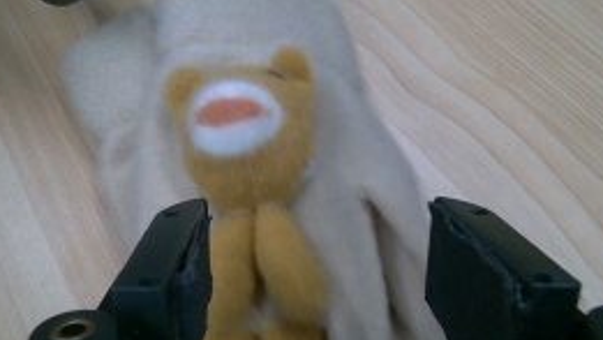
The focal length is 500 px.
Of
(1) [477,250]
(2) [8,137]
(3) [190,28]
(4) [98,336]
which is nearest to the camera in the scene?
(4) [98,336]

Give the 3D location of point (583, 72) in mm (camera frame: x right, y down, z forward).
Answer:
(112, -38, 208)

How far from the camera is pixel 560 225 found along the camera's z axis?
6.96 inches

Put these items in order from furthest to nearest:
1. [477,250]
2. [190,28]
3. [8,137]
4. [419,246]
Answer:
[8,137] → [190,28] → [419,246] → [477,250]

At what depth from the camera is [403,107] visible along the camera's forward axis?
0.656ft

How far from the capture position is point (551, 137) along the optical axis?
19.4cm

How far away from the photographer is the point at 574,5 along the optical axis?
0.224 meters

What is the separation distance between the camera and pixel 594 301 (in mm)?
165

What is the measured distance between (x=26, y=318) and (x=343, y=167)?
0.117 meters

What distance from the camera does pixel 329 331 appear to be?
11.7 cm

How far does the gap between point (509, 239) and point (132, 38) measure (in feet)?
0.542

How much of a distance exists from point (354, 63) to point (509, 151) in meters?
0.067

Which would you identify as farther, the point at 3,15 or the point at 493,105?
the point at 3,15

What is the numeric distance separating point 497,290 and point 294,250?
2.52 inches

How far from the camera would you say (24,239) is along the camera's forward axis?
0.174 m

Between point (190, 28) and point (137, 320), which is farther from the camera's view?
point (190, 28)

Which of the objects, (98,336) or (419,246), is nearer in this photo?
(98,336)

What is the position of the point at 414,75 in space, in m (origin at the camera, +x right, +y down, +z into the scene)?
(0.045, -0.038, 0.207)

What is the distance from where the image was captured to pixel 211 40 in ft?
0.552

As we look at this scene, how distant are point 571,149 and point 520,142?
0.060 ft

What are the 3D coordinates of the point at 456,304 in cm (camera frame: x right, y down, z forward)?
(2.7, 2.4, 8.9)

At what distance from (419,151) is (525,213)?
0.043 m

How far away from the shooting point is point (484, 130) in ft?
0.639
